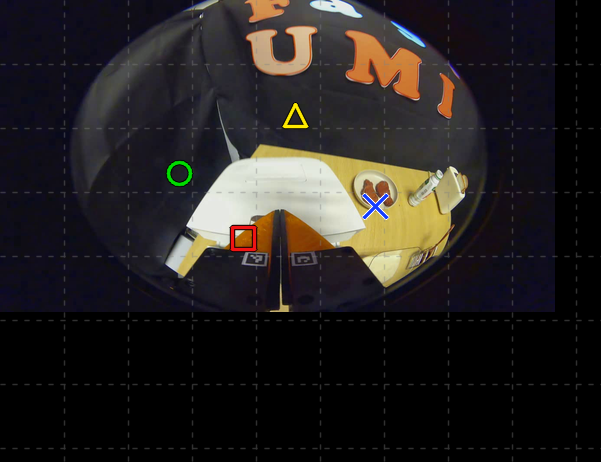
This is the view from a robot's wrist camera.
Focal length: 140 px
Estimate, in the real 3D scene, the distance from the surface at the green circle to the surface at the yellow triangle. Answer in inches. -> 26.8 in
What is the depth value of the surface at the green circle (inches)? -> 23.2 in
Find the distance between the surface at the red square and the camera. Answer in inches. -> 3.7 in
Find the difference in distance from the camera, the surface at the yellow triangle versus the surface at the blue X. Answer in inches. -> 10.7 in
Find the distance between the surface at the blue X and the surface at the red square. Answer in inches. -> 18.4 in
